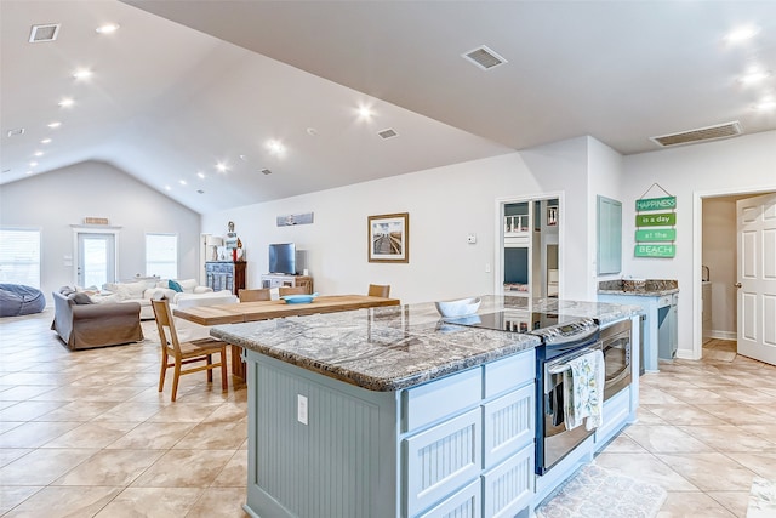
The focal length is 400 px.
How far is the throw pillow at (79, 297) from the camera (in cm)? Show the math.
Edge pixels: (68, 298), (91, 298)
Actual size ≈ 31.9 cm
Size in the image = 91 - 68 = 23 px
Distance from the camera = focal length * actual size / size in the image = 400 * 31.9 / 23 = 554.8 cm
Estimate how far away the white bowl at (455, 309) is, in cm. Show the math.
Edge pixels: (436, 308), (480, 303)
Actual size ≈ 26.8 cm
Size in the image = sqrt((480 - 436)^2 + (308 - 303)^2) = 44 px
Distance from the camera = focal length * actual size / size in the image = 400 * 26.8 / 44 = 243.6 cm
